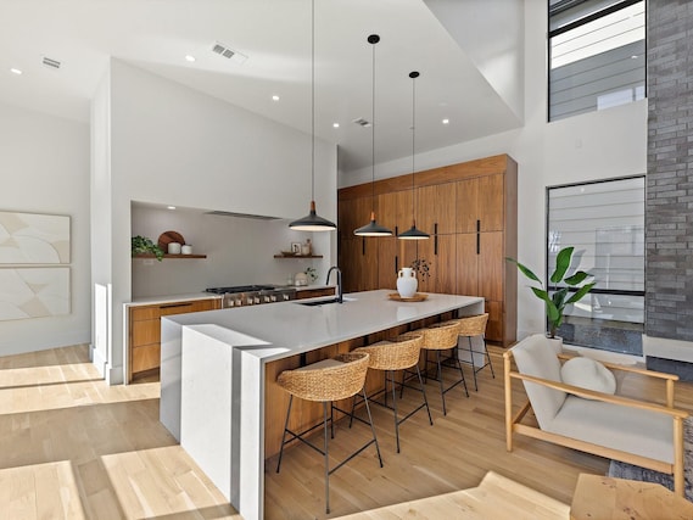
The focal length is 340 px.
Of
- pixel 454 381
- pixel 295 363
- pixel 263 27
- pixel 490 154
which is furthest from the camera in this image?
pixel 490 154

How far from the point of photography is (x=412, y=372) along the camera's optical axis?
3573 millimetres

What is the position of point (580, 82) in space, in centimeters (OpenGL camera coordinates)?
(339, 258, -484)

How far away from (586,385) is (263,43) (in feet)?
12.7

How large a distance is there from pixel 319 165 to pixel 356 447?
439cm

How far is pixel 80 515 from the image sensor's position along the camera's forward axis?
1.72 meters

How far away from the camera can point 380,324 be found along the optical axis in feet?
7.87

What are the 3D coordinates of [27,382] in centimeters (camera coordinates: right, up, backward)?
(-320, -123, -341)

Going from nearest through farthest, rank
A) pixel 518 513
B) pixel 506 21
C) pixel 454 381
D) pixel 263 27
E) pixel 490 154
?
pixel 518 513
pixel 263 27
pixel 454 381
pixel 506 21
pixel 490 154

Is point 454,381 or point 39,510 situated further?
point 454,381

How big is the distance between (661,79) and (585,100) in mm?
1063

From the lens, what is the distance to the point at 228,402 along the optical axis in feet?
5.93

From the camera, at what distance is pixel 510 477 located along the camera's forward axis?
1.99m

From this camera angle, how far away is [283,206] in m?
5.09

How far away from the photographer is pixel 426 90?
4.03 meters

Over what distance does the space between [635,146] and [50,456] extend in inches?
260

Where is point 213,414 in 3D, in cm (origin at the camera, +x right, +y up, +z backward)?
(-76, -88, -193)

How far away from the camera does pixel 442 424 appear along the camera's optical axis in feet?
8.66

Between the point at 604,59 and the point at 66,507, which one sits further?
the point at 604,59

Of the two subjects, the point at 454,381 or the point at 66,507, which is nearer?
the point at 66,507

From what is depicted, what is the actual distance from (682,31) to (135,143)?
606cm

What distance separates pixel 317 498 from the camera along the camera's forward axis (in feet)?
6.02

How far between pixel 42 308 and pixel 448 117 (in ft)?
20.2
